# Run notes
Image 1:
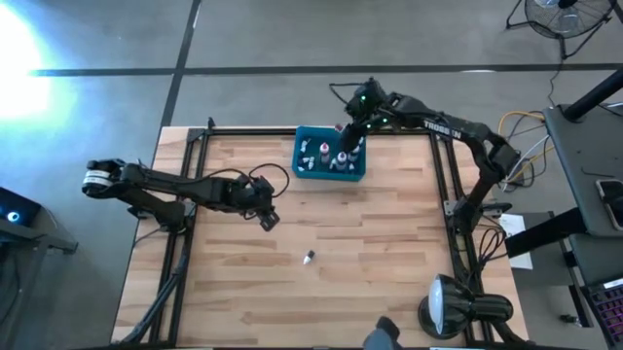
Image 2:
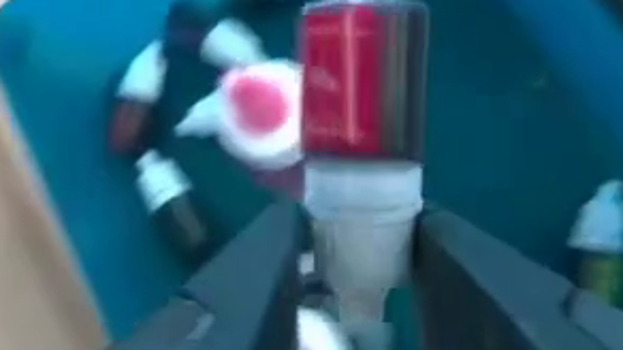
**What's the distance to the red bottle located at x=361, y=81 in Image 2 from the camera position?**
9.4 cm.

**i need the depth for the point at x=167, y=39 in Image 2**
30.0 cm.

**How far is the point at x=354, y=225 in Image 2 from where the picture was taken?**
10.0 cm.

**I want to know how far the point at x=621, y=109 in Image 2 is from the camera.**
23.9 cm.

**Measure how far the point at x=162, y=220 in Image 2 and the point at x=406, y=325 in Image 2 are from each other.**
10.3 cm.

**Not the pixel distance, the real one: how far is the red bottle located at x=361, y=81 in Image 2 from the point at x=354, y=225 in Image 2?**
2.0 cm.

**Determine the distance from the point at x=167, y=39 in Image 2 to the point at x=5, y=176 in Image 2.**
10.2 cm.

